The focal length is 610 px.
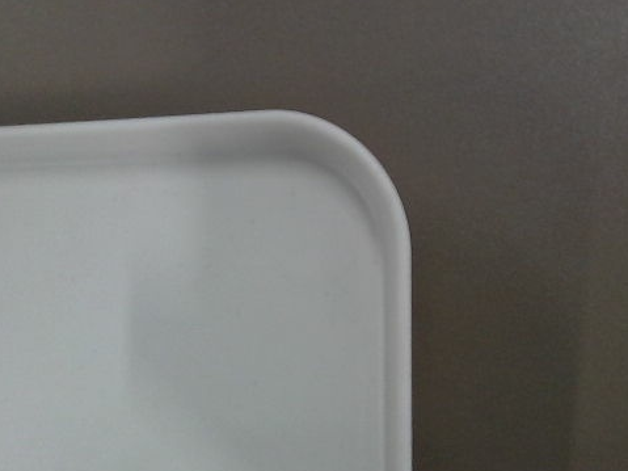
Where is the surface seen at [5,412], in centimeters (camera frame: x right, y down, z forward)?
(-9.6, 5.5, 19.5)

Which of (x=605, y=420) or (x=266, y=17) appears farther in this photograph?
(x=266, y=17)

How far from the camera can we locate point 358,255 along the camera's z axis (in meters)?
0.173

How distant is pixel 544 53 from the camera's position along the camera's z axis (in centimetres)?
16.9

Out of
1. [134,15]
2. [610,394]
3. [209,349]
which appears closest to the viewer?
[610,394]

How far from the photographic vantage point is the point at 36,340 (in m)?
0.195

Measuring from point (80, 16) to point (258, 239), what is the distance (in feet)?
0.331

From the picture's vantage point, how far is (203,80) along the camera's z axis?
0.643 ft

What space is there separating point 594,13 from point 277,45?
0.093 m

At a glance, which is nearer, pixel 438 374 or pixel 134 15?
pixel 438 374

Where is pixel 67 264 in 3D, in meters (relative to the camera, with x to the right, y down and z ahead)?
(-0.077, 0.009, 0.194)

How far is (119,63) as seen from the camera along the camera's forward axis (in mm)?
204

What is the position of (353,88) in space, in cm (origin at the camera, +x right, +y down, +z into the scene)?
(1.2, -4.4, 18.3)

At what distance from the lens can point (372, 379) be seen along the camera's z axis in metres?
0.170

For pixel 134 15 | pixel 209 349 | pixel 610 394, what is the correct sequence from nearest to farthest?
pixel 610 394
pixel 209 349
pixel 134 15

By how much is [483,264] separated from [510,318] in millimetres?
17

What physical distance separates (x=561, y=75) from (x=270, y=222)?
9.3cm

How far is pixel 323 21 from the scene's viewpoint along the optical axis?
18.7 cm

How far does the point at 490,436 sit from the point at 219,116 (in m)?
0.121

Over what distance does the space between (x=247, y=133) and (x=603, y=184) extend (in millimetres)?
102

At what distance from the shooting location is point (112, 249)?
0.626ft

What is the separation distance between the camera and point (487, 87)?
0.173m

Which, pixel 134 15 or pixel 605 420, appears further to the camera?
pixel 134 15
